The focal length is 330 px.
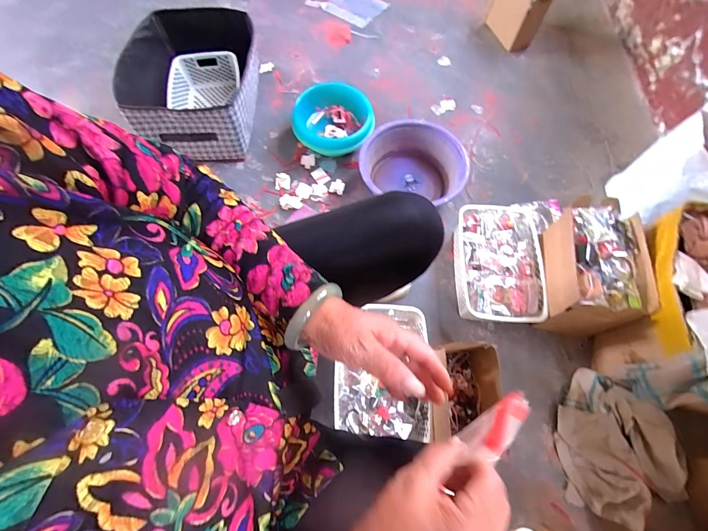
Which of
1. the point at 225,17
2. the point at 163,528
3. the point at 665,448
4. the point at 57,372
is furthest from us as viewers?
the point at 225,17

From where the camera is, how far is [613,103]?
43.75 inches

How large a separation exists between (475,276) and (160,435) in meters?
0.73

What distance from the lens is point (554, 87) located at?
1189mm

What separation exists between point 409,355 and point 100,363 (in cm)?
22.8

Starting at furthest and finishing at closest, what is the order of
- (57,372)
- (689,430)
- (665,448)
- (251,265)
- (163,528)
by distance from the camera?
(689,430)
(665,448)
(251,265)
(163,528)
(57,372)

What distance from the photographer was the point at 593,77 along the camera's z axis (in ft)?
3.87

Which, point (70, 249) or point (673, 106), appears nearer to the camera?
point (70, 249)

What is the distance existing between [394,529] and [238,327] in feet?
0.57

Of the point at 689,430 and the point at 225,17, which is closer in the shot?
the point at 689,430

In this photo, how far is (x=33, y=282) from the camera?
0.16 metres

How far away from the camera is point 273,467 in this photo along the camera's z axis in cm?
25.2

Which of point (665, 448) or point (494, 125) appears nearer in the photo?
point (665, 448)

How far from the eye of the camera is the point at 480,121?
3.649 feet

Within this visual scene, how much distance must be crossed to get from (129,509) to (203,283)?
5.34 inches

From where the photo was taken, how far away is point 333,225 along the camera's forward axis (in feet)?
1.43

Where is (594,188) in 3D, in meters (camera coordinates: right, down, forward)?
(0.759, -0.245, 1.040)

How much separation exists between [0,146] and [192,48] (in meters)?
1.19

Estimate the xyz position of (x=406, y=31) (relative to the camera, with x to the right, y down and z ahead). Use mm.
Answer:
(200, -897, 1260)

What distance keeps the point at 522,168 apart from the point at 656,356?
0.62 m

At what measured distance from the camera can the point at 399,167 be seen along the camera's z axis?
102.3 cm

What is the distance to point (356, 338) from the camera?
0.28m

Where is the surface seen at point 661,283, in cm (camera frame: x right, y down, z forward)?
(58.6, 3.5, 62.6)
